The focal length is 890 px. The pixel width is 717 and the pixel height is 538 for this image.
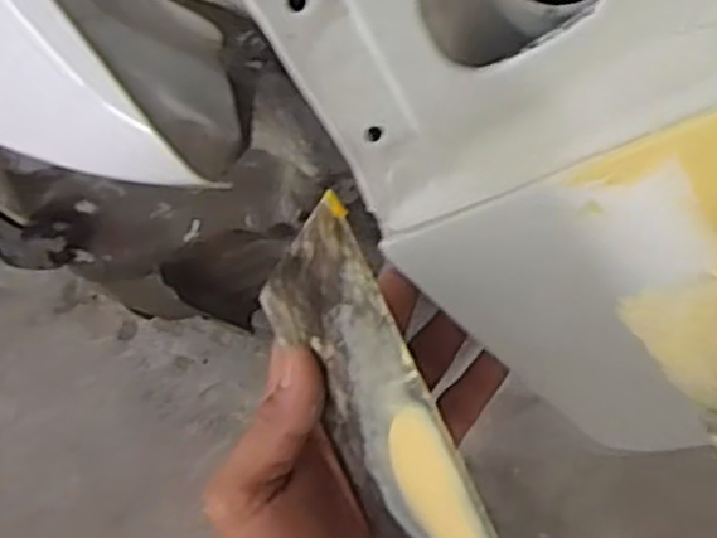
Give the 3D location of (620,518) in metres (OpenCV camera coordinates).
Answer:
(0.428, 0.407, 1.417)

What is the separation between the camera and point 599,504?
142.5cm

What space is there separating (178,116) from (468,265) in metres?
0.188

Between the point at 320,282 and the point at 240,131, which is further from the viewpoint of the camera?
the point at 240,131

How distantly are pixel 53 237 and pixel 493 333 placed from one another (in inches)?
17.39

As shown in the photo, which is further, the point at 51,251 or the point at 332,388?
the point at 51,251

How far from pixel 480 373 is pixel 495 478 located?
3.736 ft

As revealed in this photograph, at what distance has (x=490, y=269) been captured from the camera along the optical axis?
341 mm

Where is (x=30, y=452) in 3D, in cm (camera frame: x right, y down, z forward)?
(-54.8, 31.2, 156.9)

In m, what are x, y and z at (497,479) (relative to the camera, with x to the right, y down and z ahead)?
(0.228, 0.344, 1.441)

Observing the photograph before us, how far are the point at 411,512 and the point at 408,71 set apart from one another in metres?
0.156

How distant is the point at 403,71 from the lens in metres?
0.321

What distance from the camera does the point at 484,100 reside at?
1.089ft

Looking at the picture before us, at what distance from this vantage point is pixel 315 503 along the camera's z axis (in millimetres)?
344

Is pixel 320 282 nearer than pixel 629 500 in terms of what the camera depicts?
Yes

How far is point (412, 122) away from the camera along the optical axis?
1.097ft

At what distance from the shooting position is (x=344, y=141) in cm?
33.5

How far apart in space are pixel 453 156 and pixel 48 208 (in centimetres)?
42.8

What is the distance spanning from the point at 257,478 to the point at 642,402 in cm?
15.1

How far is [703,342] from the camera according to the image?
0.909ft

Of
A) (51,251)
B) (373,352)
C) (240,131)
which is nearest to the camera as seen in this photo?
(373,352)

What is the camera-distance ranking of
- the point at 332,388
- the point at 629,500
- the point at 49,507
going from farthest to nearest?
the point at 49,507, the point at 629,500, the point at 332,388

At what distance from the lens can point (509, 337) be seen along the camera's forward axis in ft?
1.148
